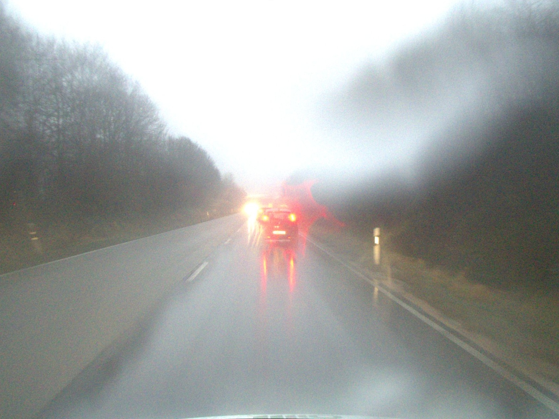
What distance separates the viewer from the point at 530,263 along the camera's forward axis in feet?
50.7

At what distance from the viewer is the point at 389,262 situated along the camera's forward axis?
15325 millimetres

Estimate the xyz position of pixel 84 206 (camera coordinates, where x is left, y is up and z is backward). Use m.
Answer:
(10.47, 0.13, -30.11)

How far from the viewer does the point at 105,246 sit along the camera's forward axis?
20.4m

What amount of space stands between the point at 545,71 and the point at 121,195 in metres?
28.5

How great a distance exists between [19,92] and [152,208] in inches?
1004

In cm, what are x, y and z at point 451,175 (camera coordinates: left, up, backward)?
(-740, 138, -2437)

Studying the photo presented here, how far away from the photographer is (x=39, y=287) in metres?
10.1

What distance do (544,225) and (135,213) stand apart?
3203 cm

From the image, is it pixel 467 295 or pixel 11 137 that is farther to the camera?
pixel 11 137

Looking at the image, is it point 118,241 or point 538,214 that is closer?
point 538,214

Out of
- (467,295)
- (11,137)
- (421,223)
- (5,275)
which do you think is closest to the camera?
(467,295)

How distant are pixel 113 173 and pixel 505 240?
84.0 feet

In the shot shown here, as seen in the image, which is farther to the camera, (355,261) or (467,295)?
(355,261)

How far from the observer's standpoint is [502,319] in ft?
24.6

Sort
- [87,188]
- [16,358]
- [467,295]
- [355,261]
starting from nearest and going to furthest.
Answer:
[16,358], [467,295], [355,261], [87,188]

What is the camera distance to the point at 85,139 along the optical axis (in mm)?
34083

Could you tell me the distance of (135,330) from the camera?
7022 mm

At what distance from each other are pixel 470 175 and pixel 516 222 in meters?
9.07

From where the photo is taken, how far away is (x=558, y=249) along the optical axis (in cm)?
1504

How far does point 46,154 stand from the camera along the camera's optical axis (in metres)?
25.4

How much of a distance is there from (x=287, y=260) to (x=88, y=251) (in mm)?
8295

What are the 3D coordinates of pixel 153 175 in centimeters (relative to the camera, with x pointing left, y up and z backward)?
(1162, 296, -5193)
